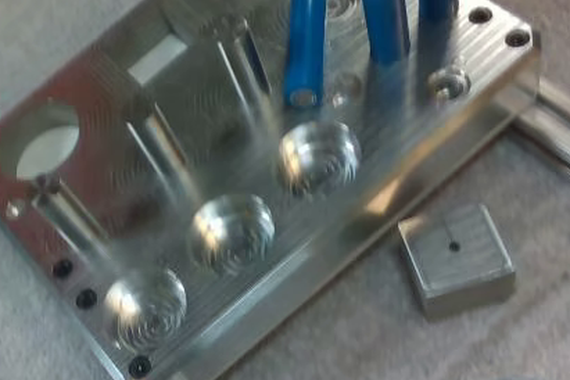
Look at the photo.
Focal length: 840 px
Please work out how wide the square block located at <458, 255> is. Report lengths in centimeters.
Around 4.0 cm across.

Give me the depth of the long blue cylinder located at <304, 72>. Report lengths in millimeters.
Looks like 389 mm.

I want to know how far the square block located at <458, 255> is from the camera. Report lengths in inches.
The depth is 14.8 in.

